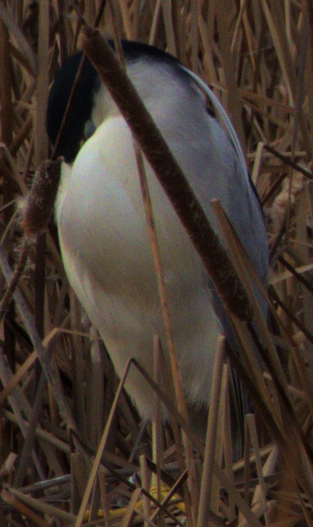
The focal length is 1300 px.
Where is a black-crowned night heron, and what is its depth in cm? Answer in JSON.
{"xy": [125, 228], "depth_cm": 107.7}
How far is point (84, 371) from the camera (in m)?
1.159
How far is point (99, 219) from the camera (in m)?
1.075
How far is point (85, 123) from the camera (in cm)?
112.9
